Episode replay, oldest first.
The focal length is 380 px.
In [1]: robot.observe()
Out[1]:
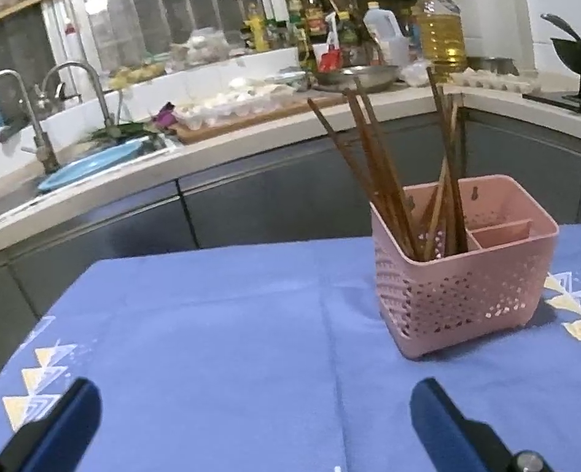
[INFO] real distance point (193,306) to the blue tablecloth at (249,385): 147 millimeters
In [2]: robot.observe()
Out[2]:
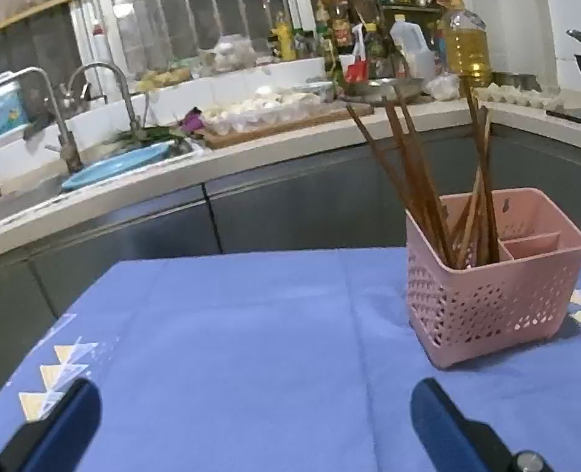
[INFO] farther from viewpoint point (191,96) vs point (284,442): point (191,96)
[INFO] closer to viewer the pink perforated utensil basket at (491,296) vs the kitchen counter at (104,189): the pink perforated utensil basket
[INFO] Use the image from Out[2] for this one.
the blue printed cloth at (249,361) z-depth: 343 millimeters
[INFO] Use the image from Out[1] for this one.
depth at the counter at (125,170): 653 millimeters
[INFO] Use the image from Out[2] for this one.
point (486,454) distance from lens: 67 millimeters
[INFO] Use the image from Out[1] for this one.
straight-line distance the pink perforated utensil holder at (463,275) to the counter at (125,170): 601 millimeters
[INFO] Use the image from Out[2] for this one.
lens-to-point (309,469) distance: 234 millimeters
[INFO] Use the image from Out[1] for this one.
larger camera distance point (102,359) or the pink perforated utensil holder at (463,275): point (102,359)
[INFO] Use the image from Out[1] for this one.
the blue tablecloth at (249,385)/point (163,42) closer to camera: the blue tablecloth at (249,385)
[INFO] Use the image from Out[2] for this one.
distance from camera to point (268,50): 1224 millimeters
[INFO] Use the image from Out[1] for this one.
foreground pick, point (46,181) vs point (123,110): point (46,181)
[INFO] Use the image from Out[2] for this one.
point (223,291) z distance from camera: 460 millimeters
